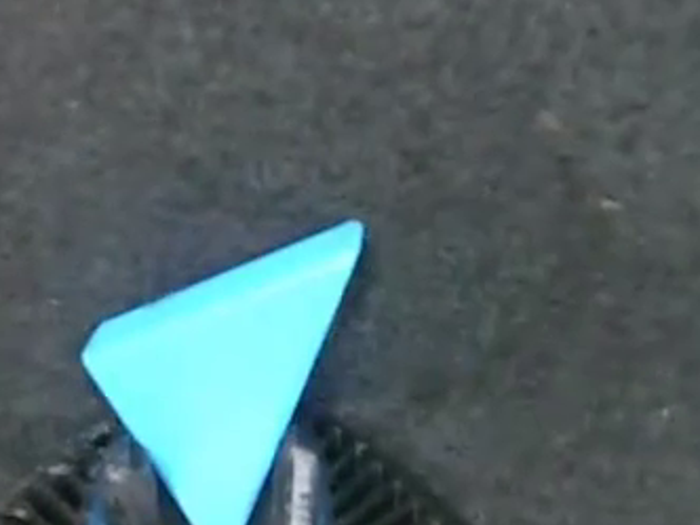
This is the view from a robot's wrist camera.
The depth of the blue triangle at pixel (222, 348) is 107 mm.
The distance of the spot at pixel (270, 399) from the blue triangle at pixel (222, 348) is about 9 mm.
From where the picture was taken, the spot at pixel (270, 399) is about 109 mm away.
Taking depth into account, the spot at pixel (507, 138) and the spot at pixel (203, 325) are 38 mm apart.
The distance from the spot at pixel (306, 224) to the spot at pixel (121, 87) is 24 mm.
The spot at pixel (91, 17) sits 93 mm from the camera.
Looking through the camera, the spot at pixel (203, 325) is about 106 mm away.
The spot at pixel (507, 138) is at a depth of 96 mm.
